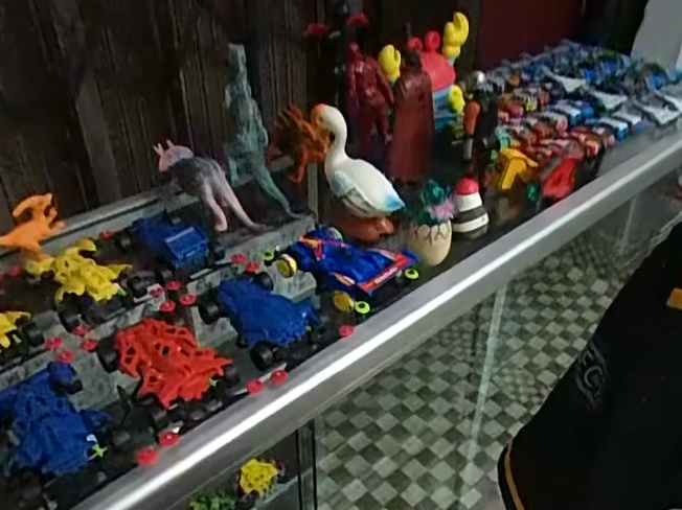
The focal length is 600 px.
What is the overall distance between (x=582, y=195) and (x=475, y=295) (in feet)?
0.756

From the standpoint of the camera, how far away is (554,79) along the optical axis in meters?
1.090

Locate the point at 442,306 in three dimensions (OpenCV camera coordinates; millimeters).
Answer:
(99, 50, 584)

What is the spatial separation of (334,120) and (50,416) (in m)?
0.392

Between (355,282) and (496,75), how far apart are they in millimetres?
661

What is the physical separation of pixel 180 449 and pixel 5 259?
36.4cm

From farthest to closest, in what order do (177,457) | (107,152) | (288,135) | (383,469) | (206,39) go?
(383,469) > (107,152) > (206,39) > (288,135) > (177,457)

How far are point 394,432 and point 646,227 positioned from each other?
1.363m

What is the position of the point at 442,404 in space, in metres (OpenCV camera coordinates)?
(0.312, 0.460, 1.848)

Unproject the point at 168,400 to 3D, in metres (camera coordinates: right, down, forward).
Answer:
(-0.128, 0.109, 0.449)

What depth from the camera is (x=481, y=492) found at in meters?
1.638

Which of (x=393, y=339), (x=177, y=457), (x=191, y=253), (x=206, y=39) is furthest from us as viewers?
(x=206, y=39)

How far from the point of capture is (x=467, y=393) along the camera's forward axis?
1.879 m

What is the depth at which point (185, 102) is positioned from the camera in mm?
1040

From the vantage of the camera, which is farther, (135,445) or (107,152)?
(107,152)

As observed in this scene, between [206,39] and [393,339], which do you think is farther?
[206,39]

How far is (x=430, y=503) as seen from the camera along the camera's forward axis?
1.600 metres

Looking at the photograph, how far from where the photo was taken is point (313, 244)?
24.30 inches

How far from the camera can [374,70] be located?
74.6cm

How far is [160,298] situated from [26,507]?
219 millimetres

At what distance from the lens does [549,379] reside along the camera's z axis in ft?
6.624

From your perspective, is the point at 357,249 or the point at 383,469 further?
the point at 383,469

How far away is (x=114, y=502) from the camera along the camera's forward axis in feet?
1.330
